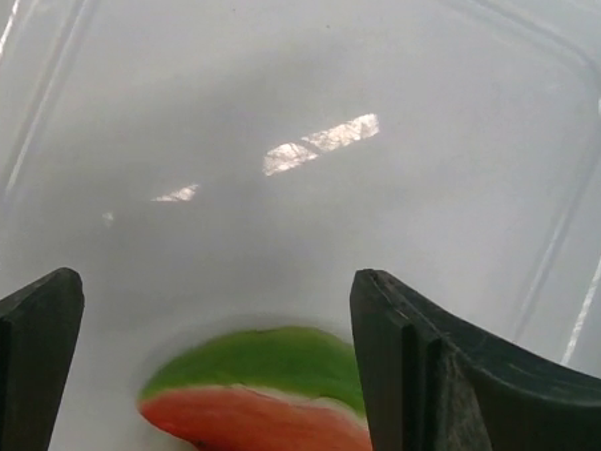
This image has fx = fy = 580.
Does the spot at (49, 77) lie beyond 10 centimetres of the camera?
yes

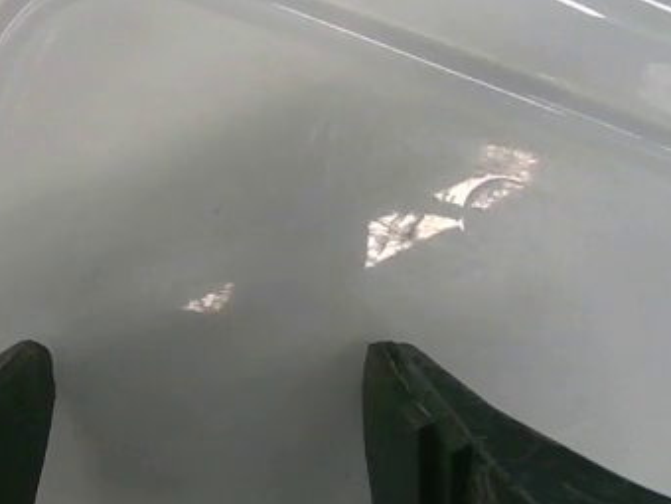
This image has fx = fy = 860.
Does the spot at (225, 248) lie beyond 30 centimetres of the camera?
no

